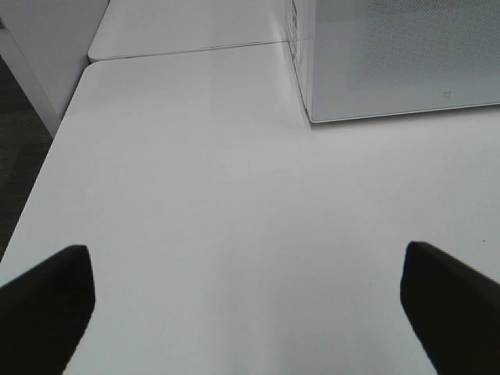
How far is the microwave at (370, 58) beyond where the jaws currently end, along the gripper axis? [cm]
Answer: 37.2 cm
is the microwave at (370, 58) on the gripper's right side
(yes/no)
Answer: yes
